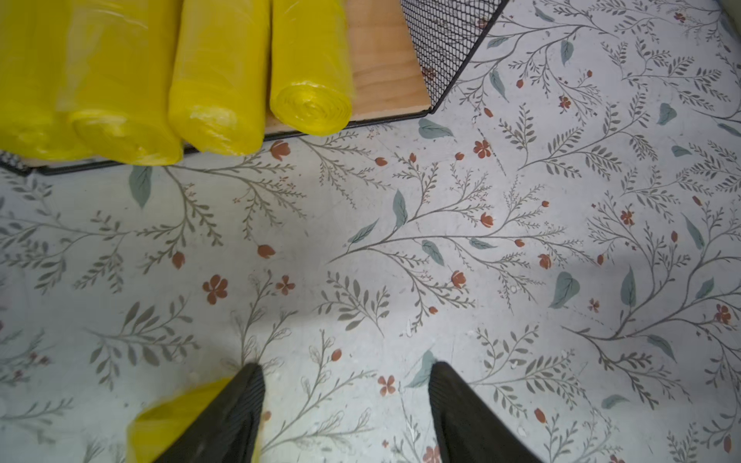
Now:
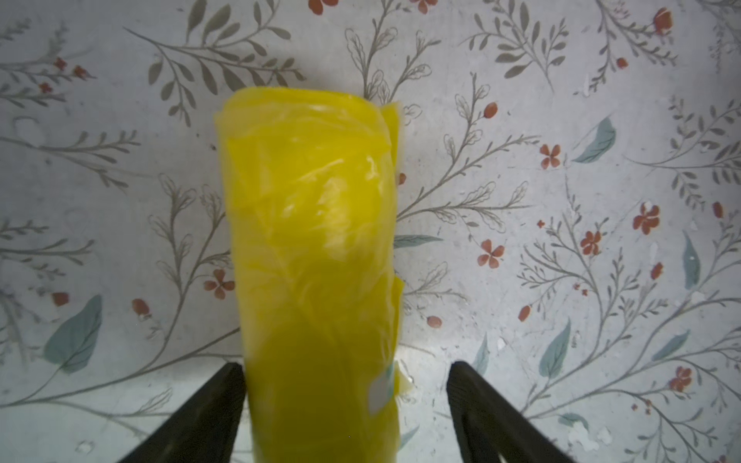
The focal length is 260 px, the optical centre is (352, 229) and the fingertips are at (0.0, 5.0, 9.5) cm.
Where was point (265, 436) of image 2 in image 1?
out of view
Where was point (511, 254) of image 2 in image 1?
out of view
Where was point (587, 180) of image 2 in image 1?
[421, 402]
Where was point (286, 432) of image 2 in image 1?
out of view
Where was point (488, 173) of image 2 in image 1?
[337, 403]
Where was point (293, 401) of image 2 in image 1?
out of view
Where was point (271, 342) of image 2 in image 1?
out of view
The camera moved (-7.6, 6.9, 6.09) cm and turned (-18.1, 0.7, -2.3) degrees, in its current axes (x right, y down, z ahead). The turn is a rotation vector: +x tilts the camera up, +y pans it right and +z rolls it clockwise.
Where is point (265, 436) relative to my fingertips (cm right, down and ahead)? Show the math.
Same point in image 1: out of view, so can't triangulate
Estimated depth ≈ 7.9 cm
Right of the camera ≈ -2.6 cm
Down from the camera ≈ 5.9 cm
From the fingertips = (right, down, depth) − fingertips = (-2.6, 5.9, 7.9) − (0.0, 5.0, 9.5) = (-2.6, 0.9, -1.6) cm
Would closing now pinch that exact spot? maybe
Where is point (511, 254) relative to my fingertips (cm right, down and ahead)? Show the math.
Same point in image 1: out of view, so can't triangulate
Estimated depth ≈ 12.3 cm
Right of the camera = (x − centre x) × depth / focal length = (511 − 352) × 12.3 / 260 = 7.5 cm
Down from the camera = (y − centre y) × depth / focal length = (254 − 229) × 12.3 / 260 = 1.2 cm
From the fingertips = (right, down, depth) − fingertips = (7.5, 1.2, 12.3) − (0.0, 5.0, 9.5) = (7.5, -3.8, 2.8) cm
Would closing now pinch that exact spot? no
